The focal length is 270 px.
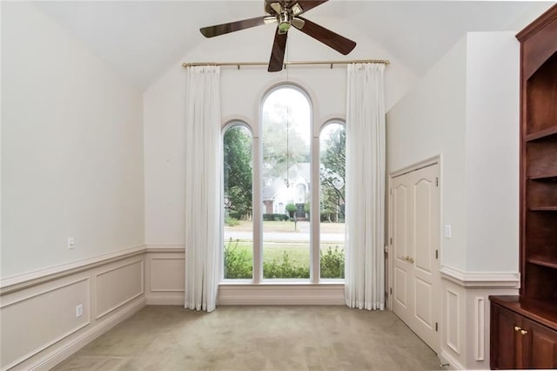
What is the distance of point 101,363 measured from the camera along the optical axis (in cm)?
258

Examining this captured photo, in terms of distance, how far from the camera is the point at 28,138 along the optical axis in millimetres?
2338

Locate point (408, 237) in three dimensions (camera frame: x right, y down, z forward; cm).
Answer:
(160, 64, 336)

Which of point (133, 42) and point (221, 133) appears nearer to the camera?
point (133, 42)

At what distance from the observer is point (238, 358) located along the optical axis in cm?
266

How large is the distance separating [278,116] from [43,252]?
330 centimetres

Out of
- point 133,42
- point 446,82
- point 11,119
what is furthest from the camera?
point 133,42

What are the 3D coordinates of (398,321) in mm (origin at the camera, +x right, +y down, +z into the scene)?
(1519, 1729, 3469)

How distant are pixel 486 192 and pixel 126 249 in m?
4.16

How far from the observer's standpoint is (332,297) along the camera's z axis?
4.06 meters

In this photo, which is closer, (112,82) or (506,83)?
(506,83)

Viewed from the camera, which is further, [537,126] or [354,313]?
[354,313]

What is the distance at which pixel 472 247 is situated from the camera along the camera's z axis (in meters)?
2.31

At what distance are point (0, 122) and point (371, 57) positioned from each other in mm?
4356

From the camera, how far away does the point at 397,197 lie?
3.69 m

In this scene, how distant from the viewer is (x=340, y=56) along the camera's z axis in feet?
13.7

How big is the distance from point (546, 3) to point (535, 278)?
243 centimetres

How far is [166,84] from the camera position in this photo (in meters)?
4.25

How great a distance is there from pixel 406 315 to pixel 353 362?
1.18m

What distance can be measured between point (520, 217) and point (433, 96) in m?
1.36

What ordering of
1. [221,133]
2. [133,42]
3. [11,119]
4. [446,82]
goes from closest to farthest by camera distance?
[11,119], [446,82], [133,42], [221,133]

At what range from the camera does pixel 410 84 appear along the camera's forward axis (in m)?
4.15

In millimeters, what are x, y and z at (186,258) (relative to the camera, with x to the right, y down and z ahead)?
(-1340, 1060, 3988)
